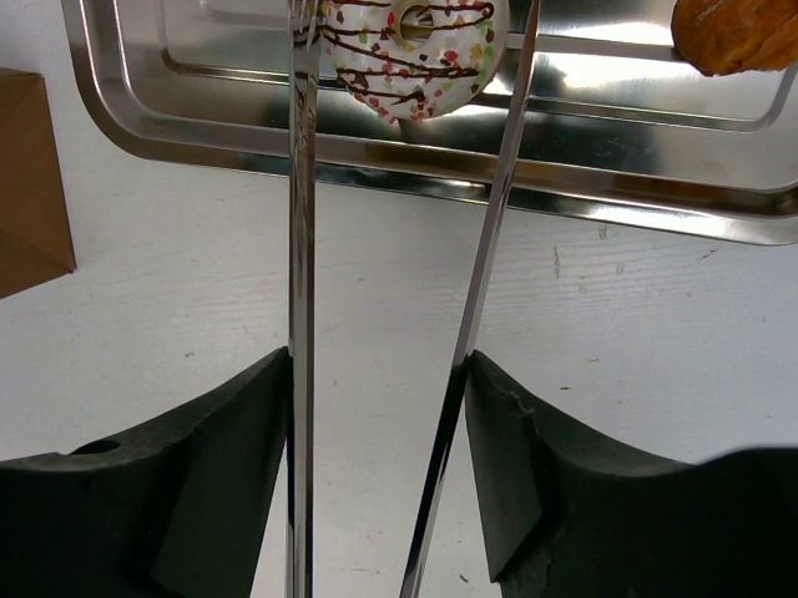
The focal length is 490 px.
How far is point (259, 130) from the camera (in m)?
0.23
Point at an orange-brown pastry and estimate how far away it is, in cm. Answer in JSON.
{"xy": [721, 36], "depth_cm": 16.7}
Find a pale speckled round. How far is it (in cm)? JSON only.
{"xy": [405, 80], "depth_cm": 18.3}
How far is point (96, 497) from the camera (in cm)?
5.3
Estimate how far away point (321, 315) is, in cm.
27.1
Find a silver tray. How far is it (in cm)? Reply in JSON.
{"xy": [639, 142], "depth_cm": 20.0}
